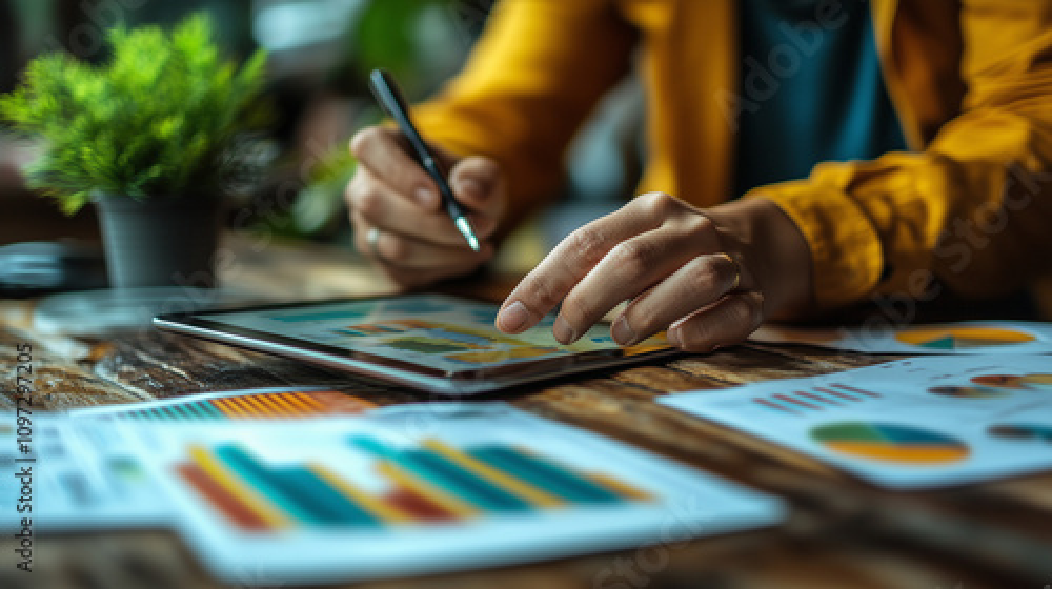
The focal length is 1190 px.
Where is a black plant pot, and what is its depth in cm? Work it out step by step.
Location: (158, 240)
Edges: (104, 234), (215, 247)
Apparent span = √((215 - 104)² + (247 - 234)²) = 112 px
Actual span ≈ 7.8 cm
Depth = focal length × actual span / apparent span = 1190 × 7.8 / 112 = 82.9 cm
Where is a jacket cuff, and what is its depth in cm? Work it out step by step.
Location: (832, 240)
Edges: (792, 181), (867, 295)
Apparent span = √((867 - 792)² + (295 - 181)²) = 136 px
Actual span ≈ 8.8 cm
Depth = focal length × actual span / apparent span = 1190 × 8.8 / 136 = 77.0 cm
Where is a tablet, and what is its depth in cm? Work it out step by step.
Location: (415, 341)
Edges: (154, 320), (668, 354)
Apparent span = √((668 - 154)² + (354 - 320)²) = 515 px
Actual span ≈ 28.2 cm
Depth = focal length × actual span / apparent span = 1190 × 28.2 / 515 = 65.2 cm
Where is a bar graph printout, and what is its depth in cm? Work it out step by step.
Location: (434, 493)
Edges: (173, 493), (771, 497)
Apparent span = √((771 - 173)² + (497 - 493)²) = 598 px
Actual span ≈ 23.1 cm
Depth = focal length × actual span / apparent span = 1190 × 23.1 / 598 = 46.0 cm
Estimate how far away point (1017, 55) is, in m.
0.906
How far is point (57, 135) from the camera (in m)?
0.792
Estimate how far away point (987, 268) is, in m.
0.842
